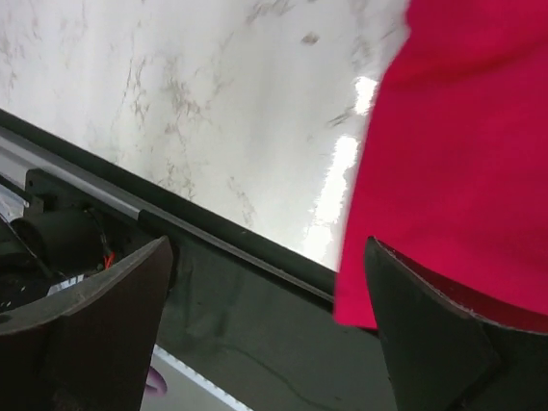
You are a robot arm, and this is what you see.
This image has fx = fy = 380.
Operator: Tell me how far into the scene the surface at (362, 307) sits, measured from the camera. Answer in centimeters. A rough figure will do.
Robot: roughly 24 cm
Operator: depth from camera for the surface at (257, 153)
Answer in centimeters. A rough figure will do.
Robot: roughly 27 cm
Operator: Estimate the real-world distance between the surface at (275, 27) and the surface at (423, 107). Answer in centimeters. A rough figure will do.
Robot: roughly 11 cm
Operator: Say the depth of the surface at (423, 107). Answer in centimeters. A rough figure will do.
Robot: roughly 21 cm
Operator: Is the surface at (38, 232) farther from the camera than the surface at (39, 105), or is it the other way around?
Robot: the surface at (39, 105)
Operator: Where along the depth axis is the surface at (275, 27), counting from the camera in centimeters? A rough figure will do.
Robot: roughly 24 cm
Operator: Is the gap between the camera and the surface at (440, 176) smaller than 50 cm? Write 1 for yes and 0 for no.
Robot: 1
